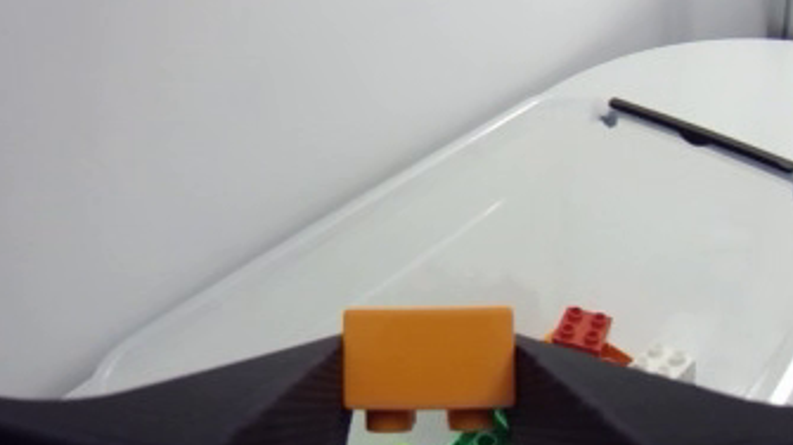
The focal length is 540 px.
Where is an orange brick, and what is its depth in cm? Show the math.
Position in the image: (429, 358)
Opposite edges: (428, 306), (428, 410)
Apparent size = 410 - 306 = 104 px
Physical size ≈ 1.9 cm
Depth = focal length * physical size / apparent size = 540 * 1.9 / 104 = 9.9 cm
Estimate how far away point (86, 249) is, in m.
0.39
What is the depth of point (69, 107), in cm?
34.0
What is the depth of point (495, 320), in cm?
9.5
